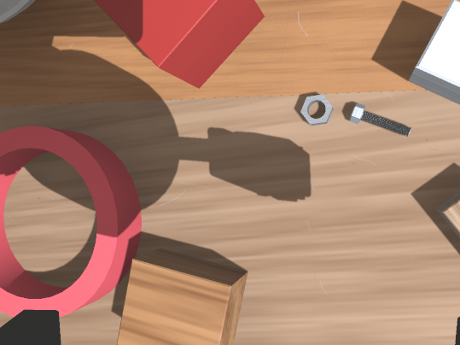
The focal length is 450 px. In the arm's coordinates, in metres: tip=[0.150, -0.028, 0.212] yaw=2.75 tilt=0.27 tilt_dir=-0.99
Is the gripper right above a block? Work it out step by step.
Block: pixel (181, 314)
Spot straight below the gripper: (309, 257)
Gap right in the image ≈ -0.053 m
Gap up in the image ≈ -0.023 m
Image right, in the arm's axes = (cos(yaw), sin(yaw)) = (cos(2.75), sin(2.75)) = (-0.924, 0.382)
Image up, in the arm's axes = (-sin(yaw), cos(yaw)) = (-0.382, -0.924)
Move = gap right × image right + gap up × image up = -0.053 × (-0.924, 0.382) + (-0.023) × (-0.382, -0.924) = (0.058, 0.001) m
New position = tip + move = (0.150, -0.028) + (0.058, 0.001) = (0.208, -0.027) m
Length of the move = √(0.058² + 0.001²) = 0.058 m
Lined up (within 0.02 m)? 0.058 ≥ 0.02, so no
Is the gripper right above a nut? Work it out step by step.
Nut: pixel (312, 101)
Spot straight below the gripper: (309, 257)
Gap right in the image ≈ 0.002 m
Gap up in the image ≈ 0.073 m
Image right, in the arm's axes = (cos(yaw), sin(yaw)) = (cos(2.75), sin(2.75)) = (-0.924, 0.382)
Image up, in the arm's axes = (-sin(yaw), cos(yaw)) = (-0.382, -0.924)
Move = gap right × image right + gap up × image up = 0.002 × (-0.924, 0.382) + 0.073 × (-0.382, -0.924) = (-0.030, -0.067) m
New position = tip + move = (0.150, -0.028) + (-0.030, -0.067) = (0.120, -0.095) m
Length of the move = √((-0.030)² + (-0.067)²) = 0.073 m
Lined up (within 0.02 m)? 0.073 ≥ 0.02, so no
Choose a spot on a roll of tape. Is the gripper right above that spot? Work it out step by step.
Roll of tape: pixel (111, 210)
Spot straight below the gripper: (309, 257)
Gap right in the image ≈ -0.091 m
Gap up in the image ≈ 0.022 m
Image right, in the arm's axes = (cos(yaw), sin(yaw)) = (cos(2.75), sin(2.75)) = (-0.924, 0.382)
Image up, in the arm's axes = (-sin(yaw), cos(yaw)) = (-0.382, -0.924)
Move = gap right × image right + gap up × image up = -0.091 × (-0.924, 0.382) + 0.022 × (-0.382, -0.924) = (0.076, -0.055) m
New position = tip + move = (0.150, -0.028) + (0.076, -0.055) = (0.226, -0.083) m
Length of the move = √(0.076² + (-0.055)²) = 0.094 m
Lined up (within 0.02 m)? 0.094 ≥ 0.02, so no
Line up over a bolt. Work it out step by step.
Bolt: pixel (376, 120)
Spot straight below the gripper: (309, 257)
Gap right in the image ≈ 0.030 m
Gap up in the image ≈ 0.064 m
Image right, in the arm's axes = (cos(yaw), sin(yaw)) = (cos(2.75), sin(2.75)) = (-0.924, 0.382)
Image up, in the arm's axes = (-sin(yaw), cos(yaw)) = (-0.382, -0.924)
Move = gap right × image right + gap up × image up = 0.030 × (-0.924, 0.382) + 0.064 × (-0.382, -0.924) = (-0.052, -0.048) m
New position = tip + move = (0.150, -0.028) + (-0.052, -0.048) = (0.098, -0.076) m
Length of the move = √((-0.052)² + (-0.048)²) = 0.071 m
Lined up already (within 0.02 m)? 0.071 ≥ 0.02, so no
